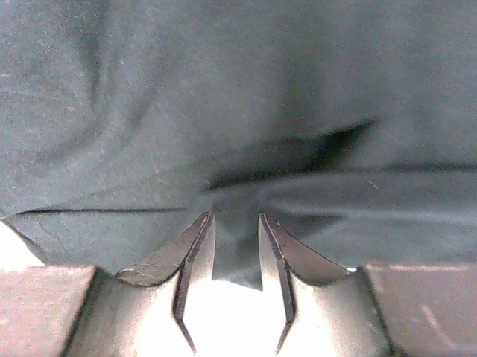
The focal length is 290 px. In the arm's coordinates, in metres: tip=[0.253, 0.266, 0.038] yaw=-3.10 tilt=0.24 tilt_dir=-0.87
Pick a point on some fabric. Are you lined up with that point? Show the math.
Fabric: pixel (143, 107)
Where the gripper would land: (242, 187)
Offset right in the image ≈ -0.051 m
Offset up in the image ≈ 0.045 m
Image right, in the arm's axes = (cos(yaw), sin(yaw)) = (cos(-3.10), sin(-3.10)) = (-0.999, -0.042)
Image up, in the arm's axes = (-sin(yaw), cos(yaw)) = (0.042, -0.999)
Move = offset right * image right + offset up * image up = -0.051 * (-0.999, -0.042) + 0.045 * (0.042, -0.999) = (0.053, -0.043) m
Target = tip + move = (0.253, 0.266) + (0.053, -0.043) = (0.306, 0.223) m
Length of the move = sqrt(0.053^2 + (-0.043)^2) = 0.068 m
Lined up (within 0.02 m)? 0.068 >= 0.02, so no
